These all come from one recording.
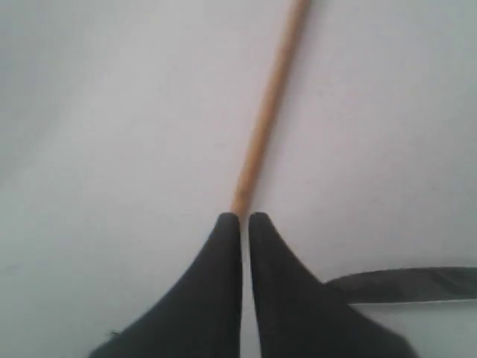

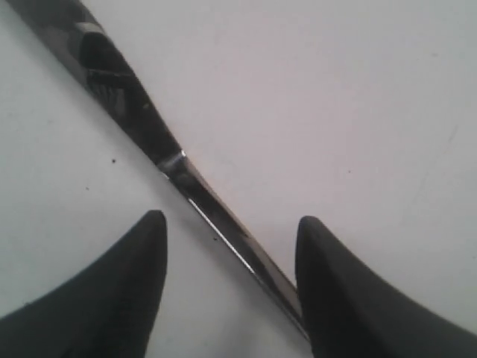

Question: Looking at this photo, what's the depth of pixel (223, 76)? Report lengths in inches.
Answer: 5.8 inches.

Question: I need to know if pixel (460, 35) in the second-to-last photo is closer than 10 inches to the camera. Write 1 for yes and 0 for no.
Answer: 1

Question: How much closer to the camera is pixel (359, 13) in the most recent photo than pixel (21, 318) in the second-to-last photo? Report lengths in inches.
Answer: 2.8 inches.

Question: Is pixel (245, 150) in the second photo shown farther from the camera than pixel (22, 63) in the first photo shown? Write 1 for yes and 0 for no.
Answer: 0

